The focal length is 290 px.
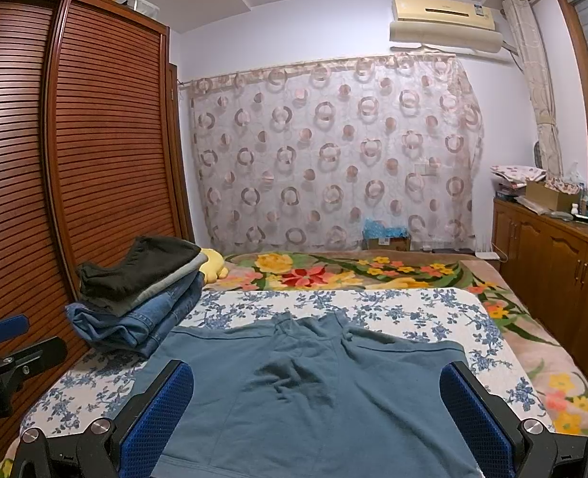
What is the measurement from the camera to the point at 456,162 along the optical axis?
191.0 centimetres

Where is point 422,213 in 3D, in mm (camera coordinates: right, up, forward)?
(940, 210, 2064)

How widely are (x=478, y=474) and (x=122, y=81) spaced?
4.967 feet

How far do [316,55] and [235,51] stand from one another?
67.7cm

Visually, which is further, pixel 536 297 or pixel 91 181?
pixel 536 297

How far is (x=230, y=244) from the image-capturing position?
248.5 cm

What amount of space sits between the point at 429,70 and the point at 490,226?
4.220 feet

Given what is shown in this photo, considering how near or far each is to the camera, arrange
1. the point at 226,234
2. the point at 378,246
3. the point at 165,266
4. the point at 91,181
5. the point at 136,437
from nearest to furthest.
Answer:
the point at 136,437 → the point at 165,266 → the point at 91,181 → the point at 378,246 → the point at 226,234

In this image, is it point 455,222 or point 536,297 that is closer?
point 536,297

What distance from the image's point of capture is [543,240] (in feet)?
4.153

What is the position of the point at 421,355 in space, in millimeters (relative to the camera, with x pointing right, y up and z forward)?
(159, -143, 330)

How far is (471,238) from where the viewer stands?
6.534 ft

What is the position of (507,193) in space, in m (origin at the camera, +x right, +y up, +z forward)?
(1.516, 0.390, 1.742)

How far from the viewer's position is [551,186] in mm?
1322

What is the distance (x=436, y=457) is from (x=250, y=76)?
97.91 inches

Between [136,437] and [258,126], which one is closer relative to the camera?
[136,437]

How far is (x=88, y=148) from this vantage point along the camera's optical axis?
0.872 meters

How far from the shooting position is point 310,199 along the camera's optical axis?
7.367 ft

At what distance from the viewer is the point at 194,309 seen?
522 mm

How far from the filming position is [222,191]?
2397 millimetres

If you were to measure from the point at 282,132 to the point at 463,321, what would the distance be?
204.5cm

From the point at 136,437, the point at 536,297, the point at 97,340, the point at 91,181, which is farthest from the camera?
the point at 536,297

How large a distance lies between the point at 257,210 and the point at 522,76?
8.046 ft
